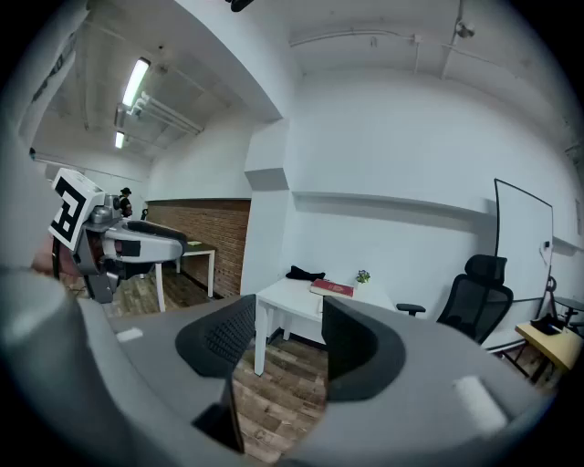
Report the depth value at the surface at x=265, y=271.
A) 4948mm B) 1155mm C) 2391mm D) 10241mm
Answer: B) 1155mm
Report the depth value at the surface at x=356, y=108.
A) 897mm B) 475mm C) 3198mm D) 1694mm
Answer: A) 897mm
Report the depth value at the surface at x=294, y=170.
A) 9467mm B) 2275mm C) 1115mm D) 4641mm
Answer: C) 1115mm
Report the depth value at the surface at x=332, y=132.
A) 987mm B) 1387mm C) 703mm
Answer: A) 987mm
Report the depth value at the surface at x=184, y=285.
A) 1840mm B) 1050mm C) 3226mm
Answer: A) 1840mm
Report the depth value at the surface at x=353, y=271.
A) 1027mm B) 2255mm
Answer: A) 1027mm
